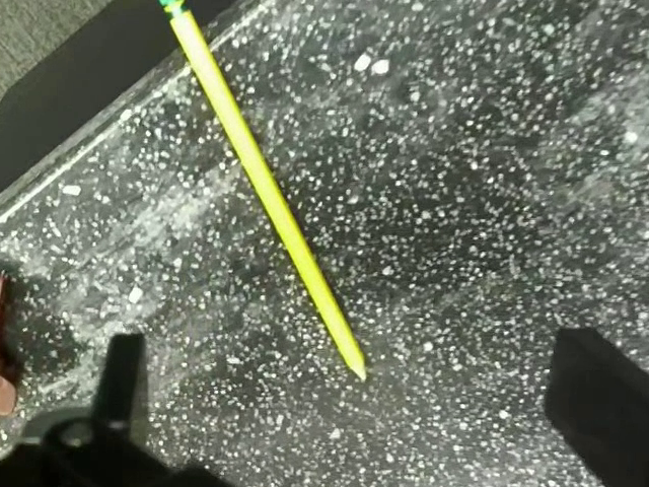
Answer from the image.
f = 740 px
**depth of pixel x=426, y=130
(in inches)**
11.3

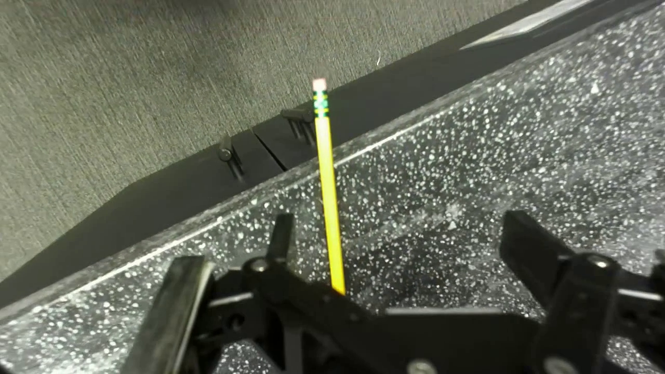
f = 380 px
**depth of pixel x=315, y=210
(in inches)**
8.3

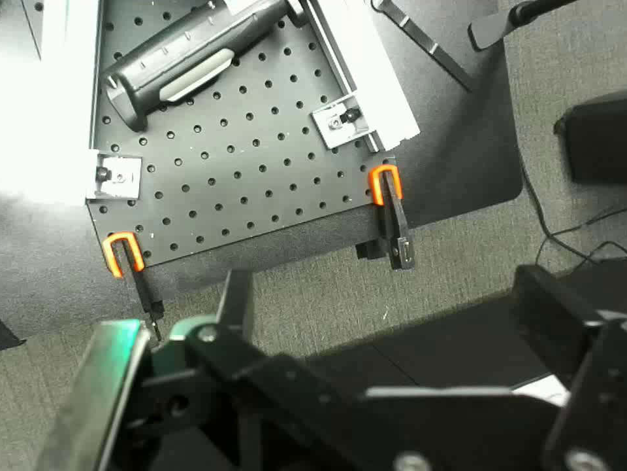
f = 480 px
**depth of pixel x=72, y=272
(in inches)**
18.6

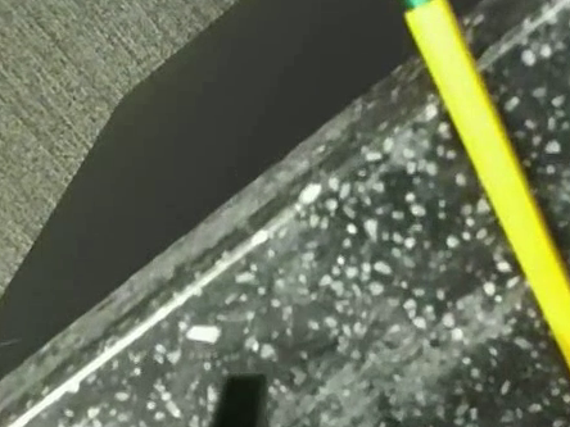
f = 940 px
**depth of pixel x=218, y=421
(in inches)**
5.4

